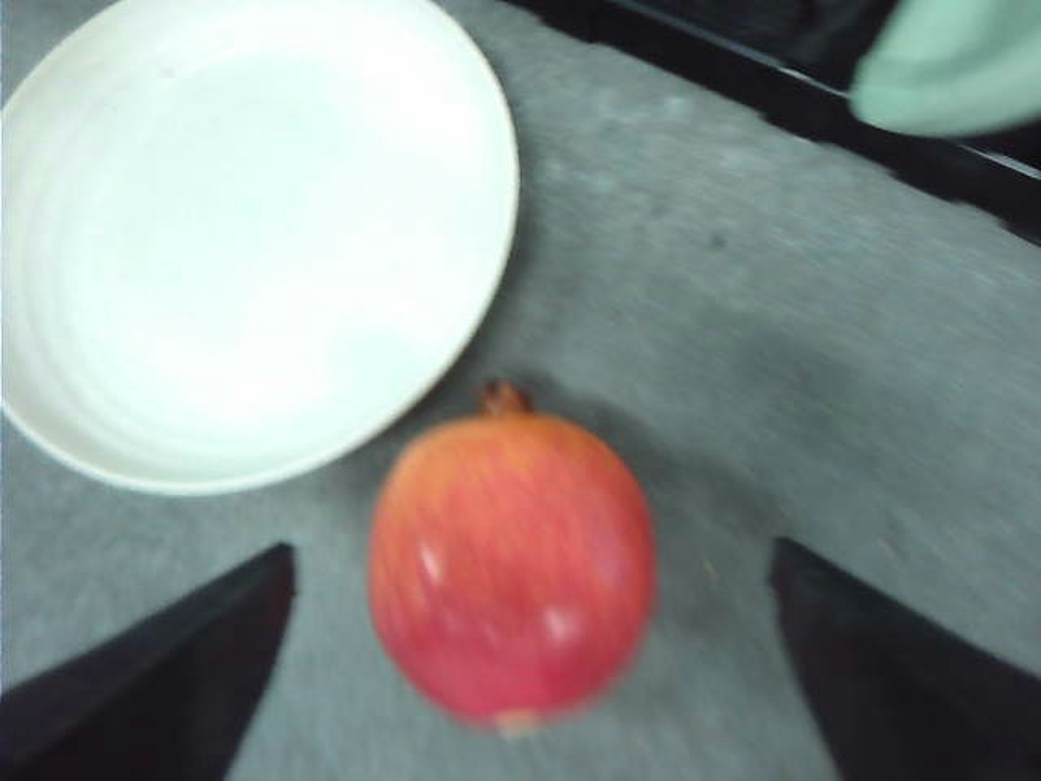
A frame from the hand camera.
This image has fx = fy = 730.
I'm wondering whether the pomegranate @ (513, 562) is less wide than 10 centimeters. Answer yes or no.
yes
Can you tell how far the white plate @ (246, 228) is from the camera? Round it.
27 centimeters
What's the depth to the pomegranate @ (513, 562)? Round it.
16 centimeters
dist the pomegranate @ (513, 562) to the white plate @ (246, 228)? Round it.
18 centimeters
